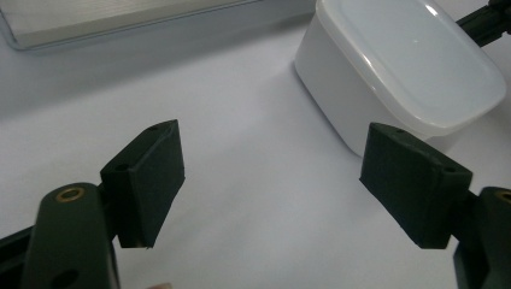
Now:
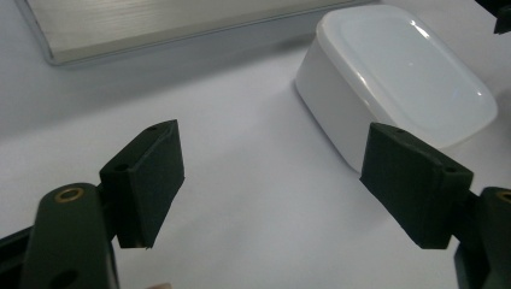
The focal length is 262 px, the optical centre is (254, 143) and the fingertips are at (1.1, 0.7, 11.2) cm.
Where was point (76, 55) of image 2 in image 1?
[44, 39]
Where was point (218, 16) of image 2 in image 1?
out of view
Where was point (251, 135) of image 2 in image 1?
[248, 122]
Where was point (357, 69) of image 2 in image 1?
[360, 48]
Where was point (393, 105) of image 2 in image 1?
[400, 88]
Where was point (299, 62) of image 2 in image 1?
[298, 42]
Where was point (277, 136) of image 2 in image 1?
[276, 123]
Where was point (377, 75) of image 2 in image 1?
[382, 54]
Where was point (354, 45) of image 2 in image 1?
[357, 21]
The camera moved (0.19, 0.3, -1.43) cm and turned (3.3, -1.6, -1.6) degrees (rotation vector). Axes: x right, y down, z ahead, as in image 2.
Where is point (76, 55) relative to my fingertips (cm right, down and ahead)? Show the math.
In image 1: (44, 39)
Lens distortion: small
Without the rotation = (44, 39) rotated by (-3.3, 1.6, 1.6) degrees = (63, 53)
Disparity in x = 63 - 76 = -13 px
Pixels from centre = 63 - 254 = -191 px
Depth = (focal length × move right - pixels from centre × move ahead) / disparity = (262 × 0.19 - (-191) × (-1.43)) / (-13) = (49.78 - 273.13) / (-13) = -223.35 / (-13) = 17.2 cm
Right of the camera ≈ -11.8 cm
Down from the camera ≈ -5.9 cm
Offset = (right, down, depth) - fingertips = (-11.8, -5.9, 17.2) - (1.1, 0.7, 11.2) = (-12.9, -6.6, 6.0) cm
Would closing now pinch that exact spot? no
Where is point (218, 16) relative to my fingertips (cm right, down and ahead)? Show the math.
In image 1: out of view, so can't triangulate
Depth ≈ 23.2 cm
Right of the camera ≈ -3.2 cm
Down from the camera ≈ -11.4 cm
Offset = (right, down, depth) - fingertips = (-3.2, -11.4, 23.2) - (1.1, 0.7, 11.2) = (-4.3, -12.1, 12.0) cm
Would closing now pinch that exact spot? no
